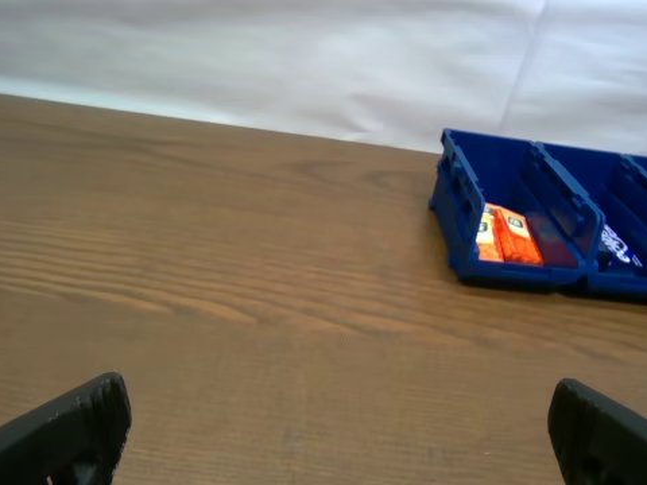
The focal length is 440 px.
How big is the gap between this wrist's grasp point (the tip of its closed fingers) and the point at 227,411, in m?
0.181

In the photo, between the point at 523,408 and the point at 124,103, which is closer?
the point at 523,408

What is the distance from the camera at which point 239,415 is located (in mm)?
255

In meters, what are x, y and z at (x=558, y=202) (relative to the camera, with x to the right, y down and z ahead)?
(0.210, -0.035, 0.384)

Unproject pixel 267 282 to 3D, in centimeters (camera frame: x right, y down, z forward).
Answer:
(-4.4, 3.2, 35.1)

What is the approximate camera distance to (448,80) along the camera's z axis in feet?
1.783

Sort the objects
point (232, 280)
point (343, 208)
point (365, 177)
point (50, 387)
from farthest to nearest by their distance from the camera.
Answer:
1. point (365, 177)
2. point (343, 208)
3. point (232, 280)
4. point (50, 387)

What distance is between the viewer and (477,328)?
33.7 cm

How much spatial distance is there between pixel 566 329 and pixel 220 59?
19.19 inches

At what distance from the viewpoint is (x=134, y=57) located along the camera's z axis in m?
0.555

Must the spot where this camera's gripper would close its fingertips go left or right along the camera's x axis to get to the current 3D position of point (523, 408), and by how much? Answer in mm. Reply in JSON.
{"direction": "right", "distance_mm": 129}

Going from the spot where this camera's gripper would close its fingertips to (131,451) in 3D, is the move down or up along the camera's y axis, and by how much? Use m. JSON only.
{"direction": "down", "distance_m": 0.075}

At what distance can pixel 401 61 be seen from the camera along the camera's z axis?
1.756 ft

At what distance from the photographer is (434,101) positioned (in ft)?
1.841

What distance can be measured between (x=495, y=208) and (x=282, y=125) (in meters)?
0.306

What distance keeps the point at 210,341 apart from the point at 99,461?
210 millimetres

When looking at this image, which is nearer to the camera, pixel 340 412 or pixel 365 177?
pixel 340 412

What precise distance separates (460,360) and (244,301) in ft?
0.536

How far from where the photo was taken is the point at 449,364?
0.304 metres

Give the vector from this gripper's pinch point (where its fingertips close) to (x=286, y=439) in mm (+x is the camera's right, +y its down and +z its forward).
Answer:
(-23, 76, 150)

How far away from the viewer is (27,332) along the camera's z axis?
284 millimetres

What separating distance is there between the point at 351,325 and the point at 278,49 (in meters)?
0.376

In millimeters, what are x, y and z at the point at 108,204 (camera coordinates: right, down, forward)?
(-201, -36, 411)

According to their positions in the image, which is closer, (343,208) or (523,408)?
(523,408)

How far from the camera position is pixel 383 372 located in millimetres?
292

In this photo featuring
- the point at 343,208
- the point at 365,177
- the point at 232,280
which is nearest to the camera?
the point at 232,280

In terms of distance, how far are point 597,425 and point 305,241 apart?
335 millimetres
